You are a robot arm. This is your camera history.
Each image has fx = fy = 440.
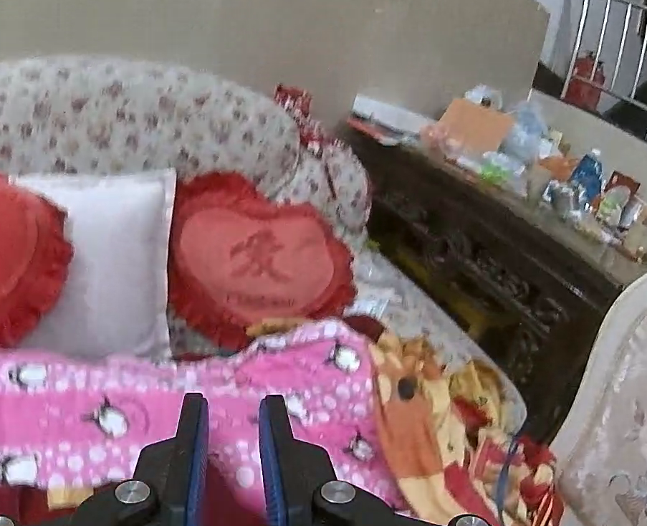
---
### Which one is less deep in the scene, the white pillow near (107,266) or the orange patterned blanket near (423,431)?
The orange patterned blanket.

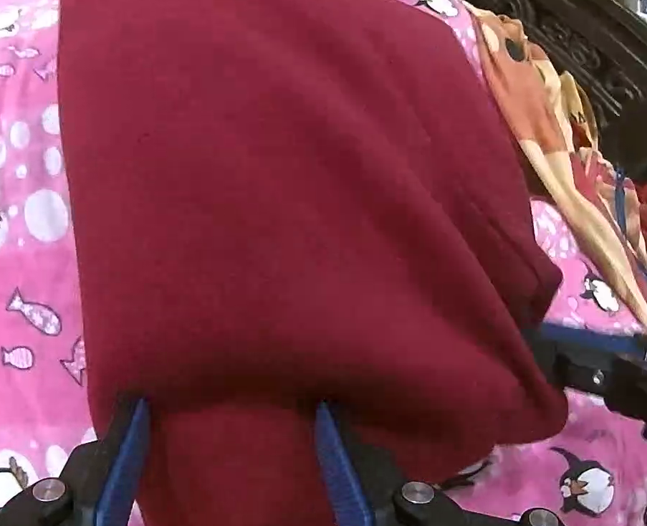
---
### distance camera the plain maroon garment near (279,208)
Approximately 12 centimeters.

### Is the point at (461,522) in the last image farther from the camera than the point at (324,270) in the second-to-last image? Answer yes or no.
No.

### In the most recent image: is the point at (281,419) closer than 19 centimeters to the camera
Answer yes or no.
Yes.

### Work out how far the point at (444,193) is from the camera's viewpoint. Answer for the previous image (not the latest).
Approximately 121 centimeters.

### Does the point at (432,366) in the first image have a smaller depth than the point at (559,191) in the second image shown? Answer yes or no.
No.

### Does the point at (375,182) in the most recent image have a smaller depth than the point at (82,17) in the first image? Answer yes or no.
Yes.

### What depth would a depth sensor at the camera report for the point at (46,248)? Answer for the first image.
Approximately 60 centimeters.

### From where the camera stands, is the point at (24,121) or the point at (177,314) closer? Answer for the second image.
The point at (177,314).

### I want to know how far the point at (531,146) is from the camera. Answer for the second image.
Approximately 39 centimeters.

